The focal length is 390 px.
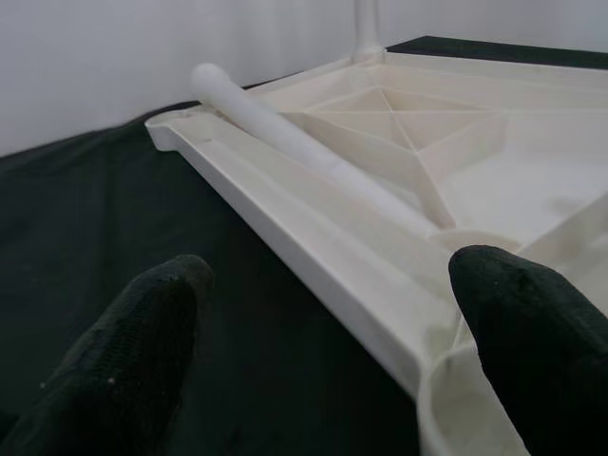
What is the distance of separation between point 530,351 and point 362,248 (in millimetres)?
98

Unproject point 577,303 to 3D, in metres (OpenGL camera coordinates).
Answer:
(0.047, -0.013, -0.067)

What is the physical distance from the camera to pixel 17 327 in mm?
250

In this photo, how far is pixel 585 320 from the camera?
63mm

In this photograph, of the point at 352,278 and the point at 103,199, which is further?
the point at 103,199

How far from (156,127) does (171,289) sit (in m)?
0.354

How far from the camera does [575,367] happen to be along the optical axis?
61 millimetres

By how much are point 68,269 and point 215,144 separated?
0.486ft

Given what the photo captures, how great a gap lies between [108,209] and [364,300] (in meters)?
0.301

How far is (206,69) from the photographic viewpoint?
0.355 meters

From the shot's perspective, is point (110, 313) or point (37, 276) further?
point (37, 276)

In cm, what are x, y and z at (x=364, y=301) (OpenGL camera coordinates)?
(2.1, -2.7, -13.9)

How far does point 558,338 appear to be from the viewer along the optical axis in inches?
2.50

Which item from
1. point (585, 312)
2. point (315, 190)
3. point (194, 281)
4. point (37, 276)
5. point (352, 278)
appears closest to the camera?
point (585, 312)

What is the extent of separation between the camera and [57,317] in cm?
25.2

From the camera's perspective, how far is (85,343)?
0.065 meters

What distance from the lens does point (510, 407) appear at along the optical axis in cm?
7.8

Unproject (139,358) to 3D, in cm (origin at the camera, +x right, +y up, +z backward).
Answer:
(-2.8, -2.2, -6.3)

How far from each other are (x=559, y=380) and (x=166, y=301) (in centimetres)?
7.2

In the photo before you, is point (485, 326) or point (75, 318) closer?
point (485, 326)

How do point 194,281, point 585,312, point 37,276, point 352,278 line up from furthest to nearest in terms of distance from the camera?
point 37,276, point 352,278, point 194,281, point 585,312

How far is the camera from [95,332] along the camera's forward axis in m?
0.068

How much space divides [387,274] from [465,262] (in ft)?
0.185
